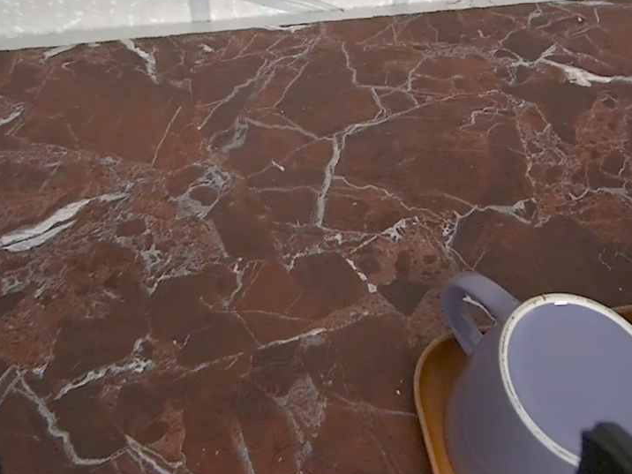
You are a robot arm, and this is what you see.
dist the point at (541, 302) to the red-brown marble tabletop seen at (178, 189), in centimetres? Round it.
25 centimetres.
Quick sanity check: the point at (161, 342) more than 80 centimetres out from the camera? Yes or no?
No.
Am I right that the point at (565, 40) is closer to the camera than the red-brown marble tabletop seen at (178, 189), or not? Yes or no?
No.
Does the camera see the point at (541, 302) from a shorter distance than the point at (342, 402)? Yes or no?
Yes.
